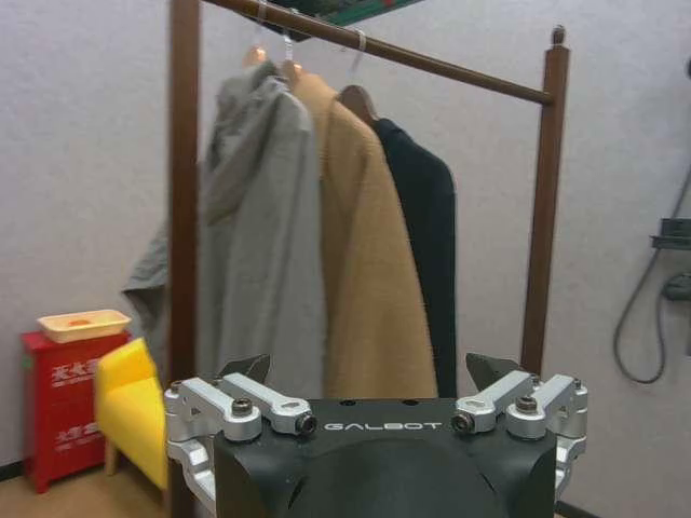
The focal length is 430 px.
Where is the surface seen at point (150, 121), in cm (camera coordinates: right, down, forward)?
(-92.1, -68.0, 197.0)

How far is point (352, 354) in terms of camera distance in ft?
1.372

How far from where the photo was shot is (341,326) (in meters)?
0.425

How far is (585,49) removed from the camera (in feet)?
5.159

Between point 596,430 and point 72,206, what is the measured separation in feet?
7.481

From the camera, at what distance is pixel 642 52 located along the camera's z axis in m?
1.460

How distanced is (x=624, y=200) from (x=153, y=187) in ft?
6.522

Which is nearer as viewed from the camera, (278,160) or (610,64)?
(278,160)

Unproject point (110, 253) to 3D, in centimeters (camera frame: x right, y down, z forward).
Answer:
(-106.7, -6.1, 190.1)

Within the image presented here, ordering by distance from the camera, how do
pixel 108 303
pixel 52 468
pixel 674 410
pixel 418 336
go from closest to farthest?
1. pixel 418 336
2. pixel 674 410
3. pixel 52 468
4. pixel 108 303

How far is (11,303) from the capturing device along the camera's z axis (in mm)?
1646

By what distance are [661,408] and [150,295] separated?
1.670 m

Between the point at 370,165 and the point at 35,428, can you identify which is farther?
the point at 35,428

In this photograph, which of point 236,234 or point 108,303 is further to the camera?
point 108,303

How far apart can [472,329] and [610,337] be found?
54.2 centimetres

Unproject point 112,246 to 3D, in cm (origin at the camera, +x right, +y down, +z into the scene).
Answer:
(-106.0, -9.1, 190.6)

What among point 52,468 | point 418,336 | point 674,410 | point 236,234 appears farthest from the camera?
point 52,468

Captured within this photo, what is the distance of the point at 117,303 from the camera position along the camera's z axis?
1931mm

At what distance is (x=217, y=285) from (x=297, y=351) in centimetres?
21.3

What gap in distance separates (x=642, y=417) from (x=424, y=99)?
5.222 feet

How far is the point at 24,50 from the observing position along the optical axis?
62.89 inches

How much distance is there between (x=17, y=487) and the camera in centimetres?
161.1

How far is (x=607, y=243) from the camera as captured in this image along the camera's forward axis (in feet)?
5.093
